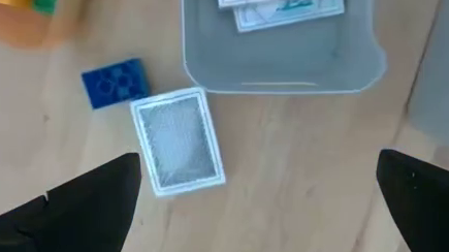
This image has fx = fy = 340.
Operator: If told to leave out the narrower object, which of the card at (x=179, y=142) or the blue brick at (x=113, y=84) would you keep?
1: the card 2: the blue brick
Robot: 1
Operator: Turning the picture 90 degrees anticlockwise into portrait, which half would hold the blue brick at (x=113, y=84), the bottom or top?
1: bottom 2: top
Robot: 1
Operator: A slot cut to match the width of the blue brick at (x=113, y=84) is used for the card at (x=179, y=142). Is the slot too narrow or too wide for it?
1: too wide 2: too narrow
Robot: 2
